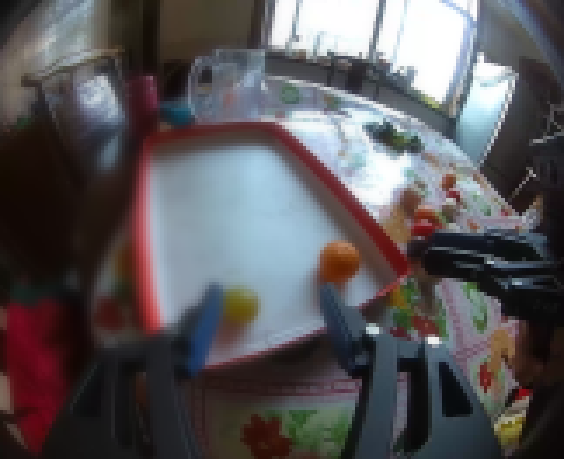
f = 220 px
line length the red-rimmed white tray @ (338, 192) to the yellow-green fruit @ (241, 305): 166 millimeters.
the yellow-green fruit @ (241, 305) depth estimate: 133 millimeters.
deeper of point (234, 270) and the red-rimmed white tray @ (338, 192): The red-rimmed white tray @ (338, 192).
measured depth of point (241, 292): 139 millimeters.
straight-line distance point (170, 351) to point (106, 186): 323 millimeters.
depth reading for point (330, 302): 98 millimeters.
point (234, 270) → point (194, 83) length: 259 millimeters.
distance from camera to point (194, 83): 238 millimeters.
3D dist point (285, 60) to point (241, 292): 1709 millimeters.
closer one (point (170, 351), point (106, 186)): Point (170, 351).
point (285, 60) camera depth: 1241 millimeters.
